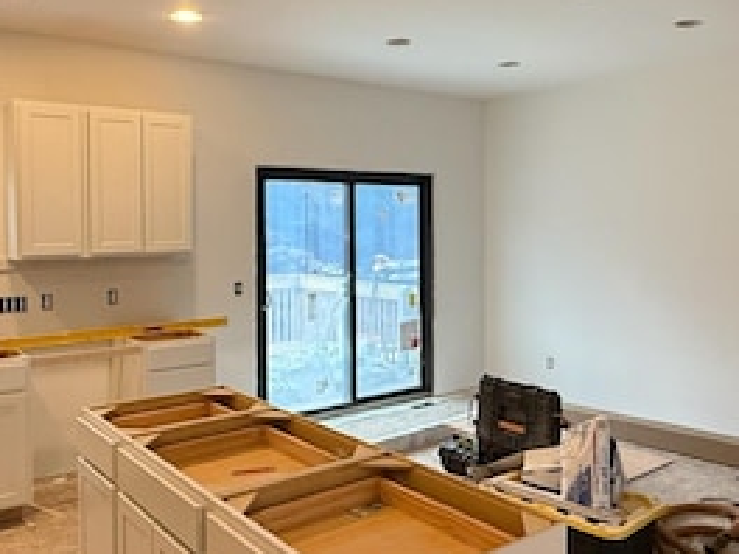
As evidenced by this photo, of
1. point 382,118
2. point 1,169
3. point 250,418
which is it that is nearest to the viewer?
point 250,418

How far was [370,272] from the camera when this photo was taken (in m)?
6.47

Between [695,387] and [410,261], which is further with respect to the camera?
[410,261]

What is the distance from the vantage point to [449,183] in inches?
270

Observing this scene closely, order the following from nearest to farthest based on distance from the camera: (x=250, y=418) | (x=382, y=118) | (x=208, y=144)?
(x=250, y=418), (x=208, y=144), (x=382, y=118)

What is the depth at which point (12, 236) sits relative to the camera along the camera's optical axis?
4320 millimetres

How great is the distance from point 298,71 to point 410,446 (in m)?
3.07

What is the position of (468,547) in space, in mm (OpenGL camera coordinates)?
(260, -693, -1897)

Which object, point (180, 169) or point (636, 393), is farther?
point (636, 393)

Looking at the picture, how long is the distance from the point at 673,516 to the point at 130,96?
4314 mm

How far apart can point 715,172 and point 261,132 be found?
351cm

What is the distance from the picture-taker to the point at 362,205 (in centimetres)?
637

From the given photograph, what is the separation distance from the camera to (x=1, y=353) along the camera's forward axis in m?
4.24

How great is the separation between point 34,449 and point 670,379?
467 centimetres

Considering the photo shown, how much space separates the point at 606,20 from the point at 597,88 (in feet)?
5.96

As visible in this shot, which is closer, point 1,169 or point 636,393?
point 1,169

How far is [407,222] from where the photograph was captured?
6704 millimetres

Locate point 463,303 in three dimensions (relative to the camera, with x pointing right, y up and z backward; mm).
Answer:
(930, -227, -7042)

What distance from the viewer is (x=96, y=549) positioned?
2.74m

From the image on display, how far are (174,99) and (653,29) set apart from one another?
11.0 ft

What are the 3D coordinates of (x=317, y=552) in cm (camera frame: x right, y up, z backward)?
(-13, -70, -187)

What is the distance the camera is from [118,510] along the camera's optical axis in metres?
2.51

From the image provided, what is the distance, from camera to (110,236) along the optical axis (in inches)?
180
